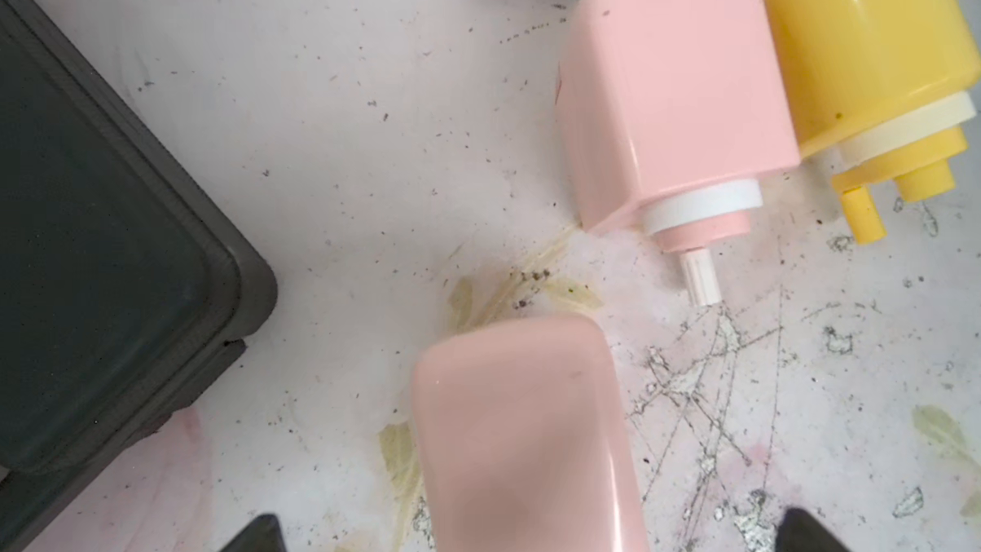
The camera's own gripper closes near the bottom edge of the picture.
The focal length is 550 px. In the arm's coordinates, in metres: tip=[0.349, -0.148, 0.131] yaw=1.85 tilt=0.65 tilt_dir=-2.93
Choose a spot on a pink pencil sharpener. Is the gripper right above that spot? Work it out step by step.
Pink pencil sharpener: pixel (526, 479)
Spot straight below the gripper: (524, 485)
Offset right in the picture ≈ 0.001 m
Offset up in the picture ≈ 0.002 m
Picture right, in the arm's axes = (cos(yaw), sin(yaw)) = (cos(1.85), sin(1.85)) = (-0.276, 0.961)
Picture up, in the arm's axes = (-sin(yaw), cos(yaw)) = (-0.961, -0.276)
Move = offset right × picture right + offset up × picture up = 0.001 × (-0.276, 0.961) + 0.002 × (-0.961, -0.276) = (-0.002, 0.000) m
New position = tip + move = (0.349, -0.148) + (-0.002, 0.000) = (0.347, -0.148) m
Distance to move = √((-0.002)² + 0.000²) = 0.002 m
Lined up (within 0.02 m)? 0.002 < 0.02, so yes
